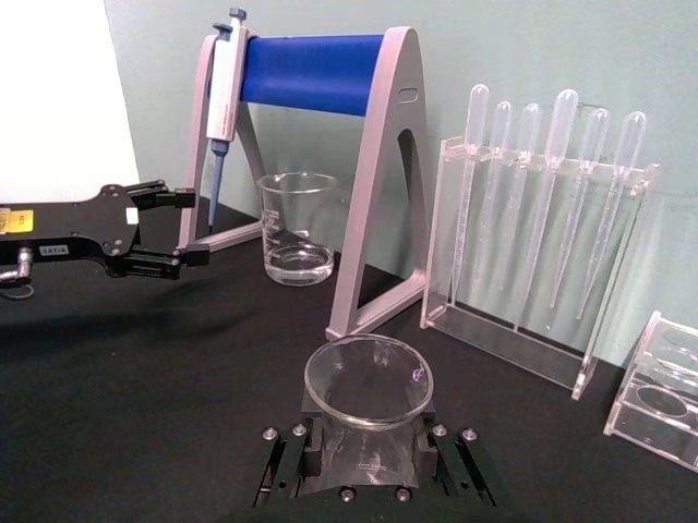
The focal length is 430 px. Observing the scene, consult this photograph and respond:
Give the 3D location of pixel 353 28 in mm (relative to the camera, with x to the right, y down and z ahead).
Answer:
(9, -262, 480)

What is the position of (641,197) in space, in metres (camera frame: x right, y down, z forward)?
(0.199, -0.043, 0.286)

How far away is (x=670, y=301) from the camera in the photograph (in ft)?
1.141

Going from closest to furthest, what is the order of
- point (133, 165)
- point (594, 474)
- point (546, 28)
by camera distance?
point (594, 474) < point (546, 28) < point (133, 165)

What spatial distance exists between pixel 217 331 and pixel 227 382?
7.9 centimetres

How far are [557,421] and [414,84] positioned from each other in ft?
0.968

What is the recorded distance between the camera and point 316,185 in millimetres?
534

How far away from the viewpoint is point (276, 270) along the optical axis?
1.680 ft

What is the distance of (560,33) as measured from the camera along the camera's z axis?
34.3cm

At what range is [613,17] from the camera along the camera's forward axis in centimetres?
31.7

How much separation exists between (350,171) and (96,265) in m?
0.347

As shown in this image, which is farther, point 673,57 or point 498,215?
point 498,215

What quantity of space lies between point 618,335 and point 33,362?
0.520 m

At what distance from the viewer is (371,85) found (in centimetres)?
36.4

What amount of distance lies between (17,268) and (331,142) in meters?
0.375

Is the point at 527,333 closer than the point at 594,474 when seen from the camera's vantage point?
No

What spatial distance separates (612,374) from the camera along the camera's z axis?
1.244 feet

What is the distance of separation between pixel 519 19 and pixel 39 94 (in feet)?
2.997

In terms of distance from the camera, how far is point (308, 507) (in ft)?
0.342

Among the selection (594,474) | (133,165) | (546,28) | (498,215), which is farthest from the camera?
(133,165)

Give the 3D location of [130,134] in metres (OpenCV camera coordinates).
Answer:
(-0.502, -0.296, 0.990)

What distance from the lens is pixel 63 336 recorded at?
40.9 centimetres

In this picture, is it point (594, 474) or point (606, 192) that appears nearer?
point (594, 474)
